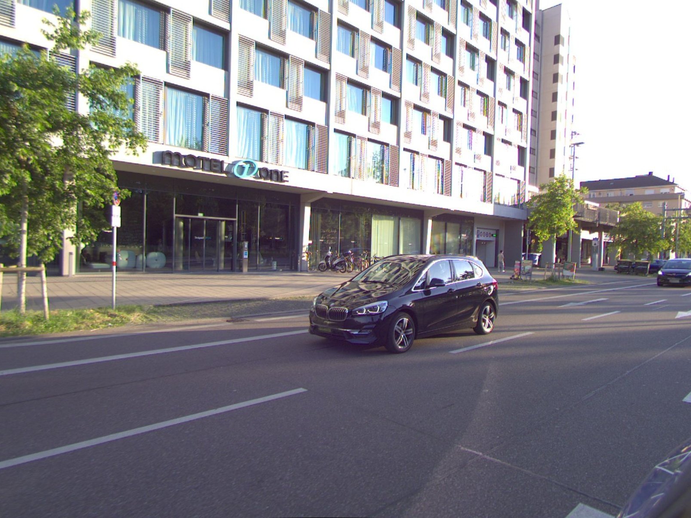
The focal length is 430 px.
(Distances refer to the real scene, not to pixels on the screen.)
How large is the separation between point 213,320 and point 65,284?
692 centimetres

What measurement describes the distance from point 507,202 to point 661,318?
1037 inches

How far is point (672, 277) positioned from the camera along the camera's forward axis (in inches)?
996

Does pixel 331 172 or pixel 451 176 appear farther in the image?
pixel 451 176

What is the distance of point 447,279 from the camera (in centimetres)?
749

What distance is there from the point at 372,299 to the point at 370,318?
285 millimetres

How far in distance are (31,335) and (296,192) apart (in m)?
17.1

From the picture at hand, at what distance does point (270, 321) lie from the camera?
32.0ft

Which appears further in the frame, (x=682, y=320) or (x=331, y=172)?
(x=331, y=172)

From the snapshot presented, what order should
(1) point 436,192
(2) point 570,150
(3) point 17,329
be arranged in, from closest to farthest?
(3) point 17,329 → (1) point 436,192 → (2) point 570,150

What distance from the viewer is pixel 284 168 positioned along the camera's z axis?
20.2m

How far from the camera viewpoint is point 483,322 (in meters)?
8.62

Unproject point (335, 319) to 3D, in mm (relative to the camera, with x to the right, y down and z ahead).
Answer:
(-175, 968, 7145)

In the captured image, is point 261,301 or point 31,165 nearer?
point 31,165

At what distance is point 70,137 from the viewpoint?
27.3ft

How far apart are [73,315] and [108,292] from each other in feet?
11.9

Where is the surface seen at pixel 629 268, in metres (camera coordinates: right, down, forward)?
(25.72, 0.79, 40.29)

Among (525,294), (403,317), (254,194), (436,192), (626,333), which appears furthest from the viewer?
(436,192)

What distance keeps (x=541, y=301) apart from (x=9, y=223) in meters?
14.9

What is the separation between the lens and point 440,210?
30.8 metres

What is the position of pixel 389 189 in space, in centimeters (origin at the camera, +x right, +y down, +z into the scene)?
(257, -397, 2551)

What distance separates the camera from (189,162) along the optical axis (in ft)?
55.8

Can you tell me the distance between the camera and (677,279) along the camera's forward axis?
2532cm
